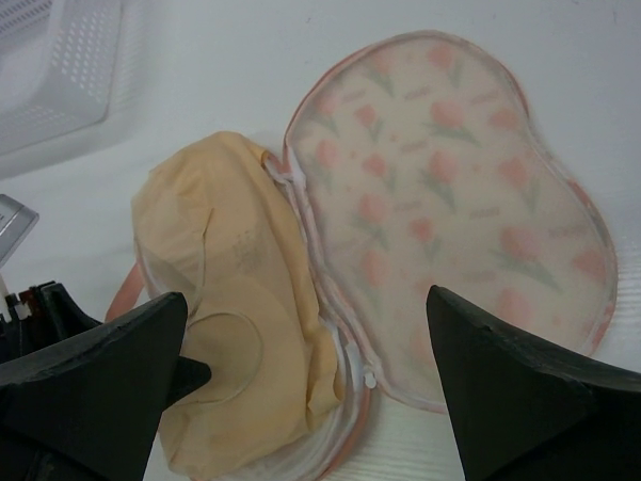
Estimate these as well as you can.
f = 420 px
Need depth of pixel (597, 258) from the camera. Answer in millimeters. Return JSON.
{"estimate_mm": 270}
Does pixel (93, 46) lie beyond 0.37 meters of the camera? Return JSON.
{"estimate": true}
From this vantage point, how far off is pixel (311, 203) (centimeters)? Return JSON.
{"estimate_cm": 37.1}
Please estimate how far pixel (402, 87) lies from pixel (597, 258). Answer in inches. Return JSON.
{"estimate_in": 8.0}
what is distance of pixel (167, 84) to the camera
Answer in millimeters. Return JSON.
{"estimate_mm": 497}
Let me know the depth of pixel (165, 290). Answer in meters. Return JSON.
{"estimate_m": 0.371}
